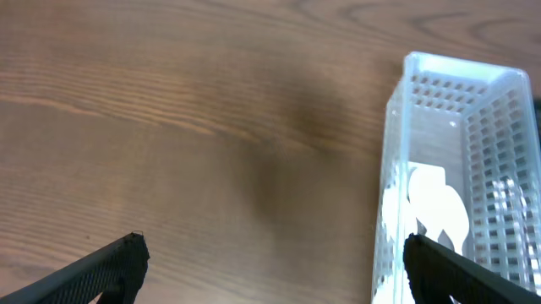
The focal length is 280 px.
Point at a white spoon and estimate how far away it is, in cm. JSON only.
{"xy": [455, 219], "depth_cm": 32.4}
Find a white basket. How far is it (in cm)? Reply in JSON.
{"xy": [461, 127], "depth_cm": 36.9}
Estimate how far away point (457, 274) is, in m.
0.07
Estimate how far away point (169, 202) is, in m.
0.33
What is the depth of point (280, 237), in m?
0.32
